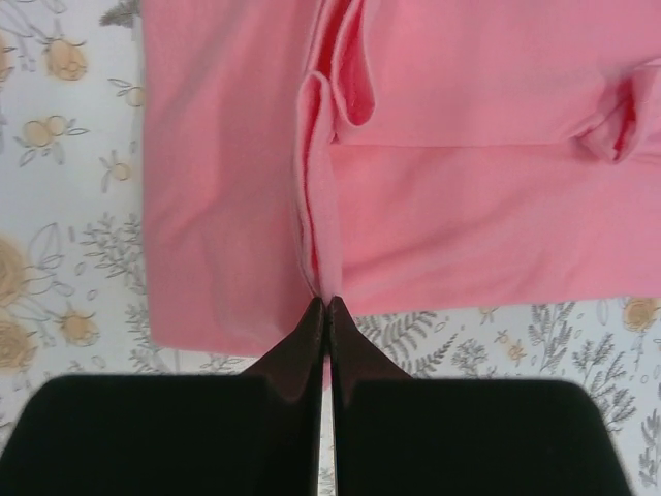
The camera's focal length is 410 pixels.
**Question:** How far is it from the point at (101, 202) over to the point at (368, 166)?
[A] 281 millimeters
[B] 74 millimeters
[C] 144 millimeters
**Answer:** [C] 144 millimeters

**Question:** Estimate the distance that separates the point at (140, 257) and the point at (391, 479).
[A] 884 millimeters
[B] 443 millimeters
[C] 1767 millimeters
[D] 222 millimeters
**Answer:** [D] 222 millimeters

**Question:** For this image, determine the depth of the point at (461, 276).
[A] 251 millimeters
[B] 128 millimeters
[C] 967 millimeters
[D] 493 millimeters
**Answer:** [A] 251 millimeters

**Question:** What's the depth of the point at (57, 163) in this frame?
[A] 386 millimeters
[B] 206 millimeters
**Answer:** [B] 206 millimeters

